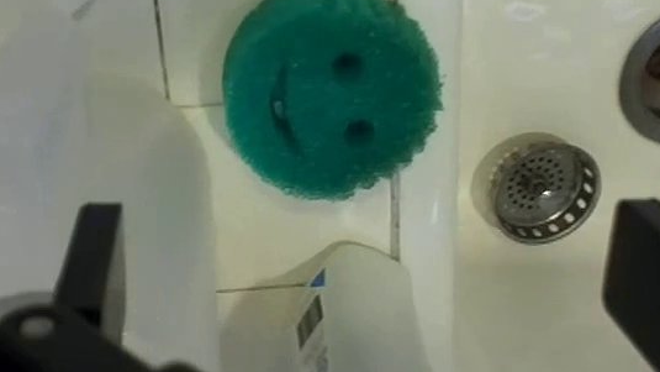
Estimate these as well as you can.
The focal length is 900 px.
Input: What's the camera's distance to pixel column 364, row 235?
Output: About 0.480 m from the camera.
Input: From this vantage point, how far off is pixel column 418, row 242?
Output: Its depth is about 0.485 m.
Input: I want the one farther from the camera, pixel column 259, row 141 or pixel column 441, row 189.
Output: Pixel column 441, row 189 lies farther out.
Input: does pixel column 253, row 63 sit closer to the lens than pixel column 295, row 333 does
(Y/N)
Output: Y
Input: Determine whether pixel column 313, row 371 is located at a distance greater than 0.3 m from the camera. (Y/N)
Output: Y
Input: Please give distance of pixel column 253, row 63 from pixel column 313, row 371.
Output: They're about 0.149 m apart.
